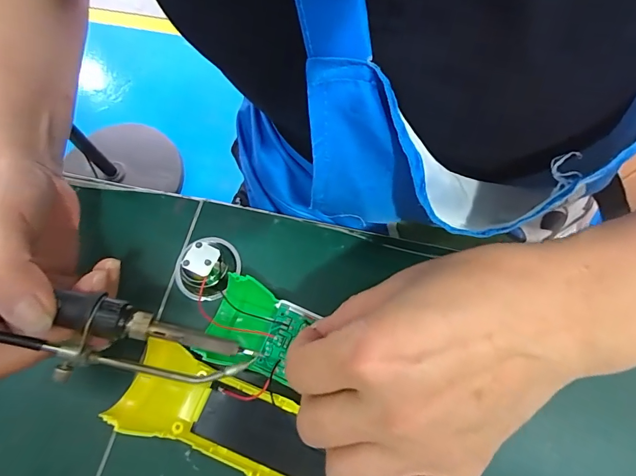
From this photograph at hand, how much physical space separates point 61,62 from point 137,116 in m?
0.622

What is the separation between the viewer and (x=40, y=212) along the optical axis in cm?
20.3

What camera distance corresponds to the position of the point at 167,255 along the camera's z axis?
10.55 inches

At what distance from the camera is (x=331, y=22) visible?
14.7 cm

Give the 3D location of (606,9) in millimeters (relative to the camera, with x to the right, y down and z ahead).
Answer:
(92, -73, 128)

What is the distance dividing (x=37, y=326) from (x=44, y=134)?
0.425 ft

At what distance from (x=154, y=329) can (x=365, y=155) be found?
13.1 cm

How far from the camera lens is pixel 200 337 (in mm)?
193

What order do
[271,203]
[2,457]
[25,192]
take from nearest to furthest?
1. [25,192]
2. [2,457]
3. [271,203]

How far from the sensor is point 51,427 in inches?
8.98

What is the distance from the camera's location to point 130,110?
810 mm

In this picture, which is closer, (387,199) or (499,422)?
(499,422)

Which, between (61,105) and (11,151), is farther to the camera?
(61,105)

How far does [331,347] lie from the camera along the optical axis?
15.0cm

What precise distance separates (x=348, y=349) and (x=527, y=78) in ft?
0.392

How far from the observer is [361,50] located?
0.494ft

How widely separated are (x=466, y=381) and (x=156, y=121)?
90.7cm

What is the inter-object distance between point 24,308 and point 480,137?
0.212 meters

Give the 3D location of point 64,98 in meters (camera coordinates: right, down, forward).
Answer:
(-0.170, -0.094, 0.260)

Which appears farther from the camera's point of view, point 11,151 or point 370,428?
point 11,151

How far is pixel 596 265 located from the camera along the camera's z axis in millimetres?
143

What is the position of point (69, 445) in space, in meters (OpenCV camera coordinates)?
(-0.143, 0.120, 0.224)

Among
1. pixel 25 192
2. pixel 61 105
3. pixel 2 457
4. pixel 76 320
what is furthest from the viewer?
pixel 61 105
